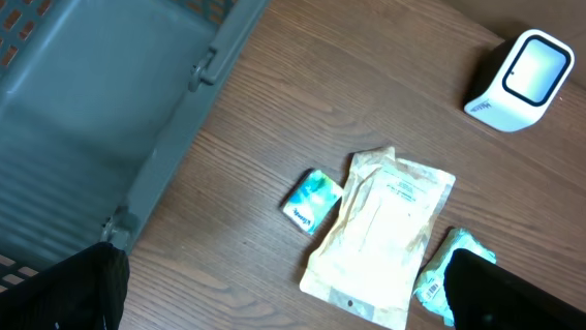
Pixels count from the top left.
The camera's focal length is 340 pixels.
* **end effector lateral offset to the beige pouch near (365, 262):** 10.8 centimetres to the right
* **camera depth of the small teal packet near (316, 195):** 44.0 centimetres
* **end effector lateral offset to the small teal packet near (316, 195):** 4.5 centimetres to the right
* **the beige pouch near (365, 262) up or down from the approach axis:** down
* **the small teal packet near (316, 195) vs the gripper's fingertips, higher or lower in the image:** higher
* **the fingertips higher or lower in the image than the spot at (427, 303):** higher
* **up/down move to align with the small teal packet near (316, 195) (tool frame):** 18.0 centimetres down
